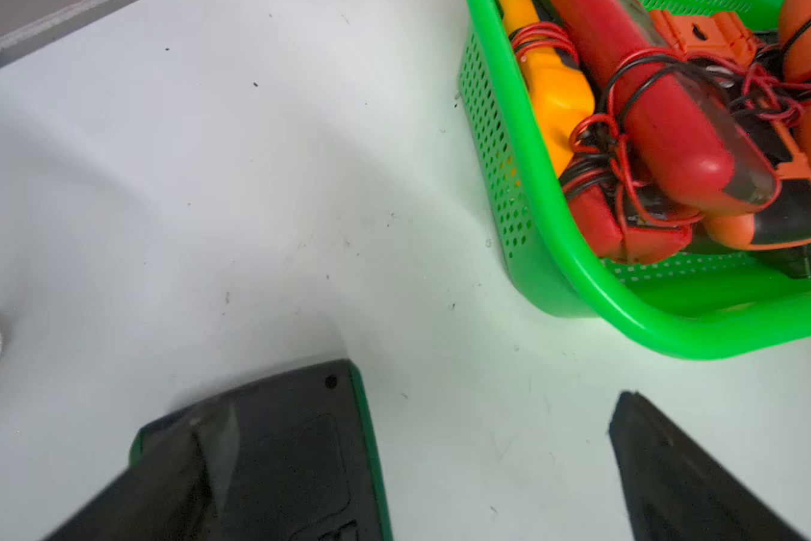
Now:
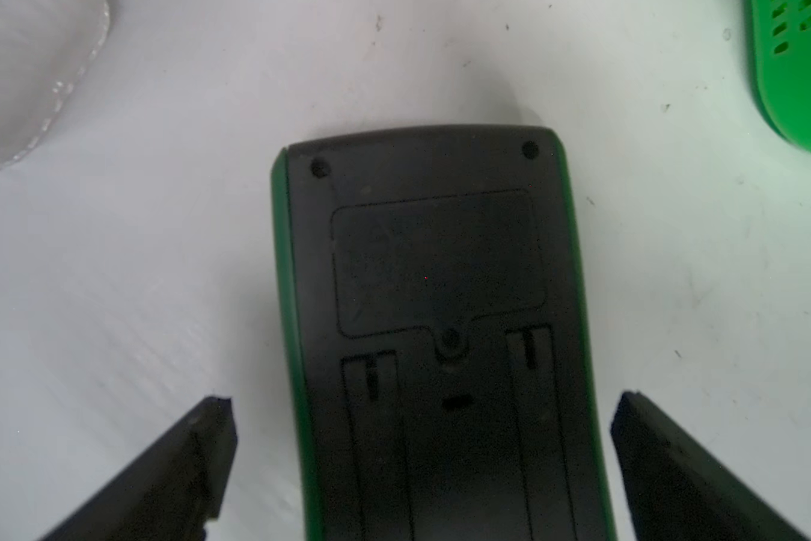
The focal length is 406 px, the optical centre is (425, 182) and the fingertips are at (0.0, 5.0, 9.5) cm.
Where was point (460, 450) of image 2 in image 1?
out of view
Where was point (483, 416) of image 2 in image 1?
out of view
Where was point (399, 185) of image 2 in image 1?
[232, 436]
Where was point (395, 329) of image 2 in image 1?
out of view
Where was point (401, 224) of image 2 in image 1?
[233, 469]
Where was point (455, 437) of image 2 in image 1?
out of view
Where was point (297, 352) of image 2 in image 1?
out of view
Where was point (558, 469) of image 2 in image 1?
out of view
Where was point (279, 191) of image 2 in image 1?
[135, 466]
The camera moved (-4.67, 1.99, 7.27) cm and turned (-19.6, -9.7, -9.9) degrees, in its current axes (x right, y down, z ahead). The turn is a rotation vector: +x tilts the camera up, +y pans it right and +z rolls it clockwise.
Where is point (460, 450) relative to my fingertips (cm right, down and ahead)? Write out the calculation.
Same point in image 1: out of view, so can't triangulate
Depth by eye ≈ 10.2 cm
Right of the camera ≈ 0.9 cm
Down from the camera ≈ 6.3 cm
From the fingertips = (right, down, depth) - fingertips = (0.9, 6.3, 10.2) - (0.0, 5.0, 9.5) = (0.9, 1.3, 0.7) cm
Between the fingers? maybe
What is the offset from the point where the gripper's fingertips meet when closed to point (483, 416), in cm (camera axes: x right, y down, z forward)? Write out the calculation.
Same point in image 1: out of view, so can't triangulate
Depth by eye ≈ 10.4 cm
Right of the camera ≈ 1.5 cm
Down from the camera ≈ 5.6 cm
From the fingertips = (right, down, depth) - fingertips = (1.5, 5.6, 10.4) - (0.0, 5.0, 9.5) = (1.5, 0.6, 0.9) cm
Between the fingers? maybe
